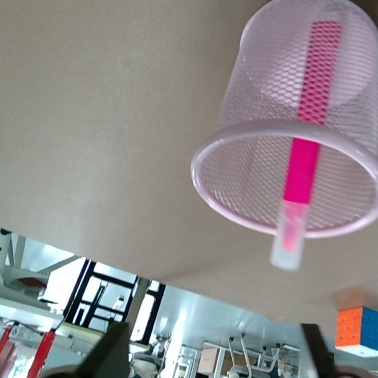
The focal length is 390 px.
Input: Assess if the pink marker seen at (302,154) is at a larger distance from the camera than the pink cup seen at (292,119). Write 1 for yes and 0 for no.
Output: 1
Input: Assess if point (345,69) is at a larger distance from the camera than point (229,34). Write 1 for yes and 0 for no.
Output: 0
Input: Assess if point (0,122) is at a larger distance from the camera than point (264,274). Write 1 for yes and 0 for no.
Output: 0
